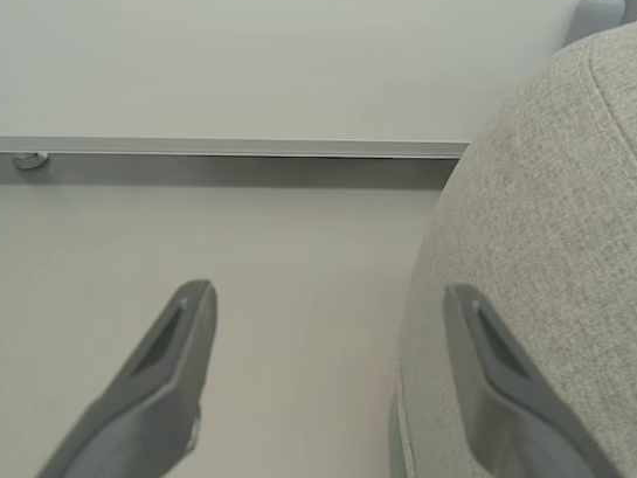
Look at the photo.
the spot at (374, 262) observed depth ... 56.5 cm
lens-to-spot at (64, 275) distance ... 54.7 cm
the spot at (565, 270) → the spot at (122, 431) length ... 14.6 cm
